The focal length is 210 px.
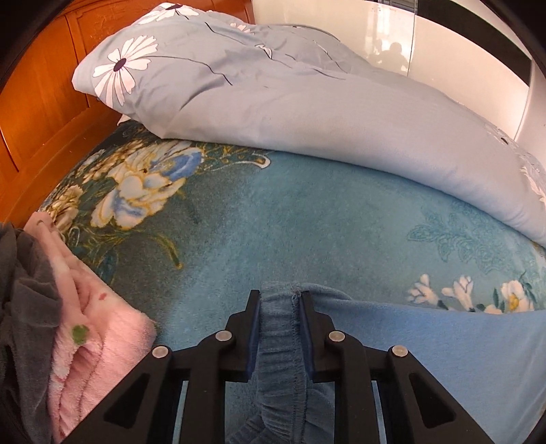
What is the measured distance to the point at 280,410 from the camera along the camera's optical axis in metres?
0.098

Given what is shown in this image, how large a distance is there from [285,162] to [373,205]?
11.8 centimetres

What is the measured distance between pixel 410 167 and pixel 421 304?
0.165 metres

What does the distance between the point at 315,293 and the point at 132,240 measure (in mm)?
193

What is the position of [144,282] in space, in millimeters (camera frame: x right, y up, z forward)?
(-120, -38, 160)

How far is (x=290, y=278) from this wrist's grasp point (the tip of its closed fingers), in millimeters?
32

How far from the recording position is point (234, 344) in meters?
0.073

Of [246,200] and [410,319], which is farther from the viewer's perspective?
[246,200]

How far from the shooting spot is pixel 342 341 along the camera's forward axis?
0.071 m

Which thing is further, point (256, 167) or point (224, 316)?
point (256, 167)

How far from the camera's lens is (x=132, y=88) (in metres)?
0.226

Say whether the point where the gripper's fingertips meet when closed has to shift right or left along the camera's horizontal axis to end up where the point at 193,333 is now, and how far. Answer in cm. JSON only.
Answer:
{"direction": "left", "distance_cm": 6.1}

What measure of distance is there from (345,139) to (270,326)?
21.9cm

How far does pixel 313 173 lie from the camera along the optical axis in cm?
23.4

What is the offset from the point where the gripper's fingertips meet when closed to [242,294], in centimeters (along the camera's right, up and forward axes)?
(-2.6, -0.6, 2.2)

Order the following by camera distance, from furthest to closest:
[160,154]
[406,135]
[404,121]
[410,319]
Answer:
[160,154], [404,121], [406,135], [410,319]

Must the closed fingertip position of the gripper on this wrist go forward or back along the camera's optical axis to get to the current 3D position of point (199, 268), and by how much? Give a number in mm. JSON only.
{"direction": "forward", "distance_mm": 37}

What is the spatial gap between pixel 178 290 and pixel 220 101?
0.272m

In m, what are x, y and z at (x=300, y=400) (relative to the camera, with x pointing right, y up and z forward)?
(0.014, -0.099, 0.102)

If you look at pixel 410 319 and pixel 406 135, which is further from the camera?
pixel 406 135

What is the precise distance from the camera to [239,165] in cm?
24.9

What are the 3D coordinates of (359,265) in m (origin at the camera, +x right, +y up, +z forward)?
(0.068, -0.021, 0.163)

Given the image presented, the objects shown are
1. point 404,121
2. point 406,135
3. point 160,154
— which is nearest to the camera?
point 406,135

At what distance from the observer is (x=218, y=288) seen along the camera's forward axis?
15.6cm

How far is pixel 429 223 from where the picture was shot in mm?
187

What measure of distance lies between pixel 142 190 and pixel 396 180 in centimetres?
33.5

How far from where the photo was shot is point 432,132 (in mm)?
214
